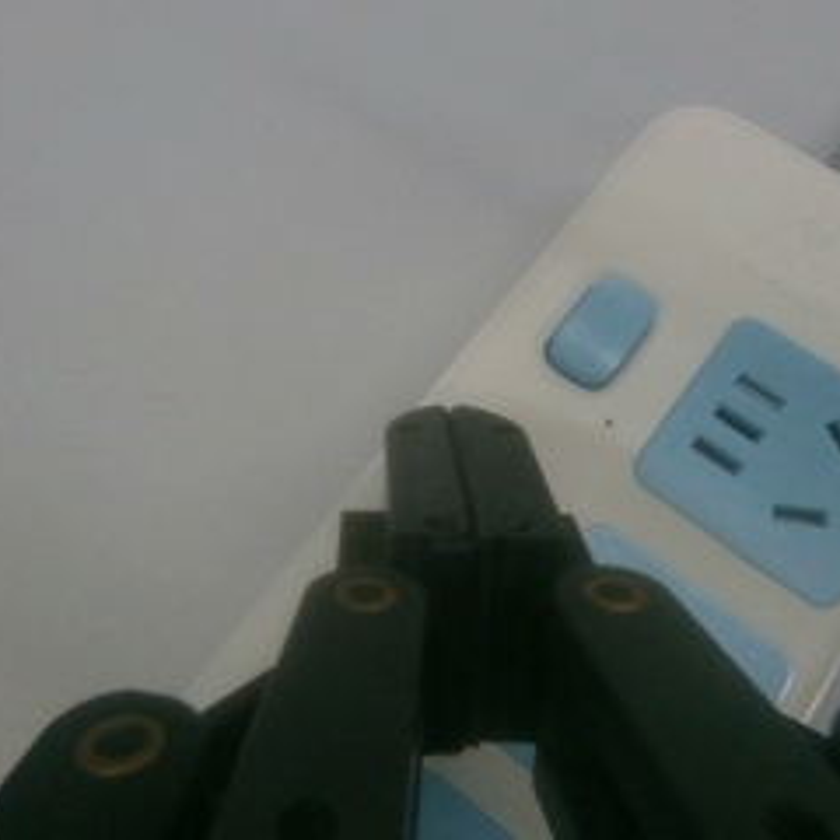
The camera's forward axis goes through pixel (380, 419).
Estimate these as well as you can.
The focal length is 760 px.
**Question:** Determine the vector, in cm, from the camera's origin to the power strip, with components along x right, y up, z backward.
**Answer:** [6.9, 2.5, -12.4]

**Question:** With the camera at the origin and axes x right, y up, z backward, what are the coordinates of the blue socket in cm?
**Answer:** [6.0, -0.6, -11.4]

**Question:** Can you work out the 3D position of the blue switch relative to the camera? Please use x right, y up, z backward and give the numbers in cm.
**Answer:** [3.5, 1.3, -12.0]

